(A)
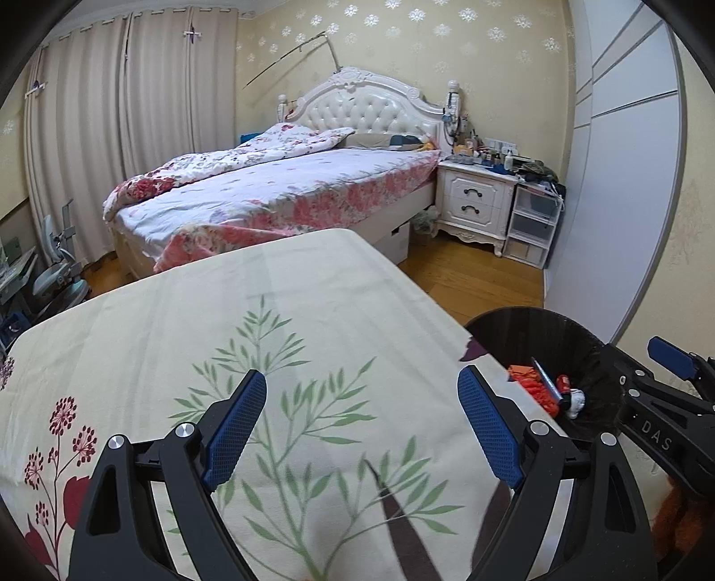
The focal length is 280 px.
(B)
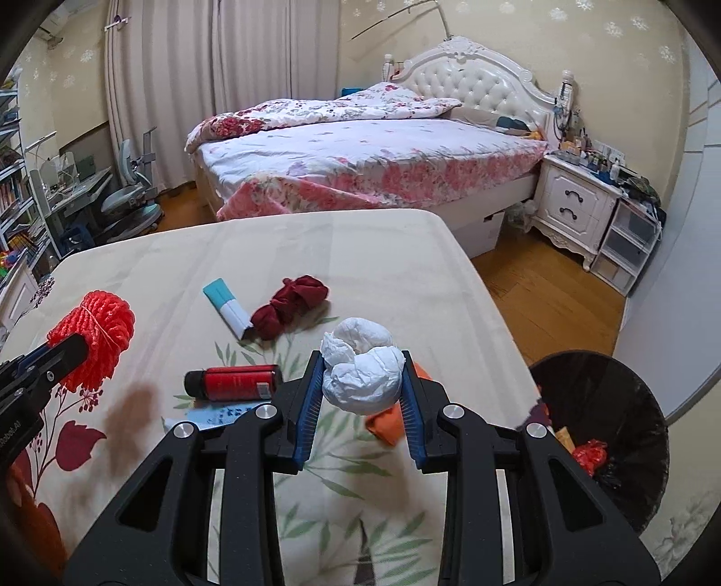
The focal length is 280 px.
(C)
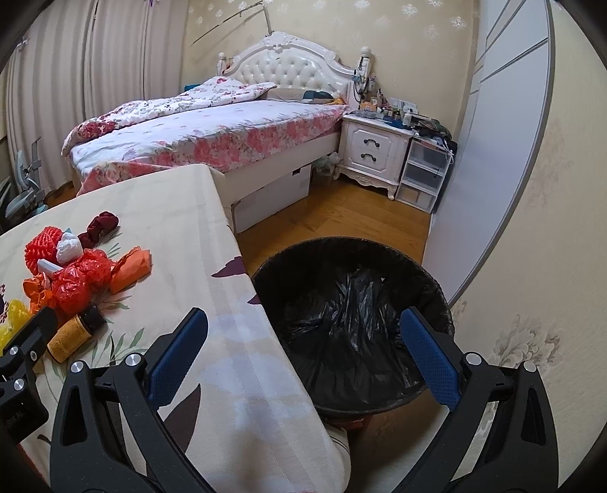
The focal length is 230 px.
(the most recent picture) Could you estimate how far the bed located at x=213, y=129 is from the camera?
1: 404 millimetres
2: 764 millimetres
2: 764 millimetres

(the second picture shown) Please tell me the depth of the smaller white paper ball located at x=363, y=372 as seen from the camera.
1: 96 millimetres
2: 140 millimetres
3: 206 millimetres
1: 96 millimetres

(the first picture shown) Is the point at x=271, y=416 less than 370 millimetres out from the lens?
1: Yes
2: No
1: Yes

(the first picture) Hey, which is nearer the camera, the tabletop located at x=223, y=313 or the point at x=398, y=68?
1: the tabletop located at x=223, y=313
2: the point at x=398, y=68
1: the tabletop located at x=223, y=313

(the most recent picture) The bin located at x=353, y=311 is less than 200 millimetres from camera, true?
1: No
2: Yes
1: No

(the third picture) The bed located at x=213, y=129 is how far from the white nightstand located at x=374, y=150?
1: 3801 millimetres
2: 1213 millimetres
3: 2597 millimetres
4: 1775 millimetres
2: 1213 millimetres

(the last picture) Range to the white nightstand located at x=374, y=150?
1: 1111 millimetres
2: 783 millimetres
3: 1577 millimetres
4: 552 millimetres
3: 1577 millimetres

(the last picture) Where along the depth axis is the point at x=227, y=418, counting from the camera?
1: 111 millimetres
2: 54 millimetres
1: 111 millimetres

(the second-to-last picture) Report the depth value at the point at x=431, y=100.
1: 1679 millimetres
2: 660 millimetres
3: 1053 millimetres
1: 1679 millimetres

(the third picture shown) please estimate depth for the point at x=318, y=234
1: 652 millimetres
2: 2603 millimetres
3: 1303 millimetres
3: 1303 millimetres

